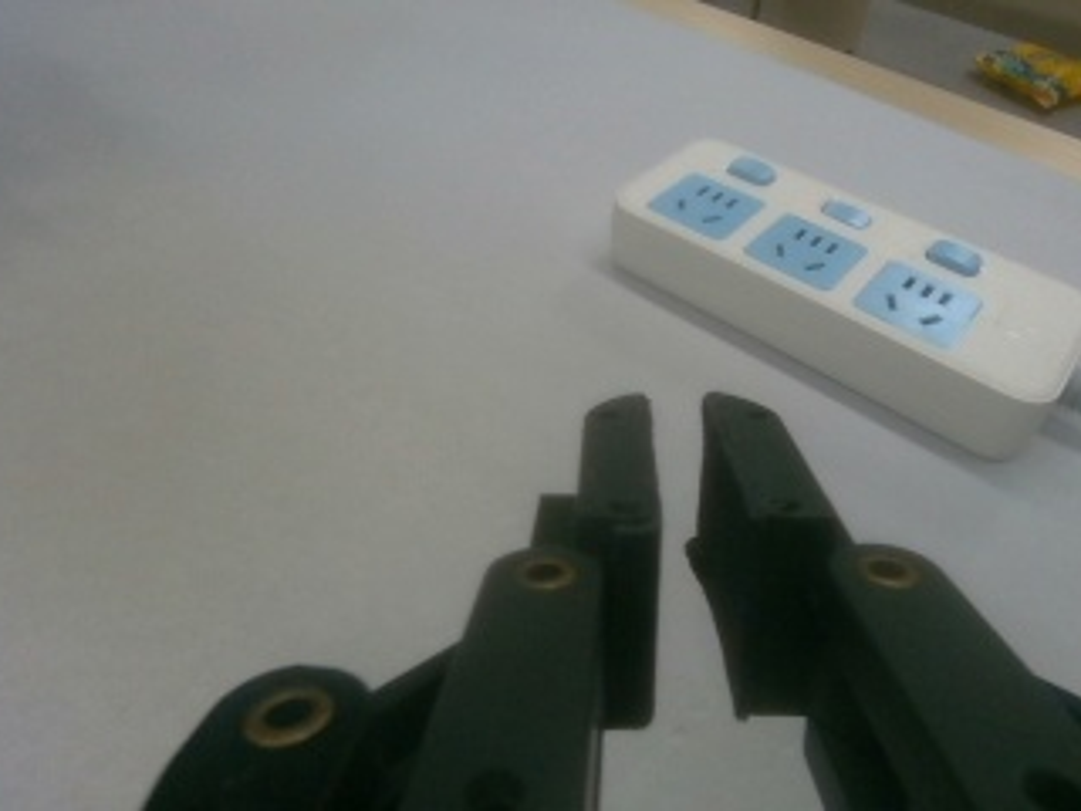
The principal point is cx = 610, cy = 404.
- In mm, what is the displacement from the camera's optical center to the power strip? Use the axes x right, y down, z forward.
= [105, -24, 234]
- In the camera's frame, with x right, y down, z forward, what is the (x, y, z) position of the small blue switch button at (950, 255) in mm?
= [120, -53, 258]
